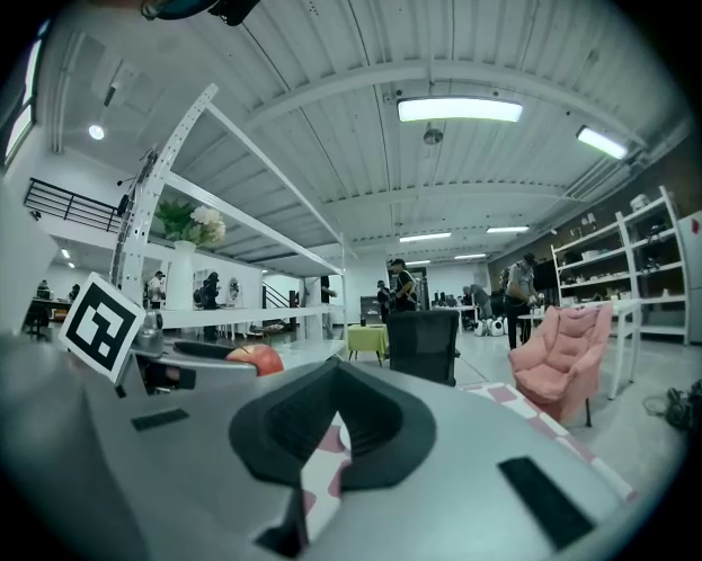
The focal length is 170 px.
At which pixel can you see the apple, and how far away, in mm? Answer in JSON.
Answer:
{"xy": [255, 359], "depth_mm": 161}

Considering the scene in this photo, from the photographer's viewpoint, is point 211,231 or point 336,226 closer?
point 211,231

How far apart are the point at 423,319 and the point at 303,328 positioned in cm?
161.4

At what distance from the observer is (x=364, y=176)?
2257 mm

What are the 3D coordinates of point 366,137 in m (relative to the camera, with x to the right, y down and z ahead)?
(0.193, -1.621, 1.606)

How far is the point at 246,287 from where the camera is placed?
145.52 inches

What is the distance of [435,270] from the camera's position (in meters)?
4.867

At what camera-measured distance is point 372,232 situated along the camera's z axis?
4.198 meters

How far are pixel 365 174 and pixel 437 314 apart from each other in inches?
84.32

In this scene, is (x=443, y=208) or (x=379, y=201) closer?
(x=379, y=201)

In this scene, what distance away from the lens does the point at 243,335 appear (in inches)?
138.17

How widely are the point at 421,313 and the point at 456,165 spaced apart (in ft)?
7.596

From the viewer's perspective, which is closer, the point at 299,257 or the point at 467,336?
the point at 299,257

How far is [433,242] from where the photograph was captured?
4.561 metres

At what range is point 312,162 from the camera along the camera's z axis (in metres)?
1.935

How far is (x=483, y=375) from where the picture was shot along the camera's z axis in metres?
1.667

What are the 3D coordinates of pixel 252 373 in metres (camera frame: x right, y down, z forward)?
(-0.101, 0.097, 0.149)

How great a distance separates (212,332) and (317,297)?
2.844m
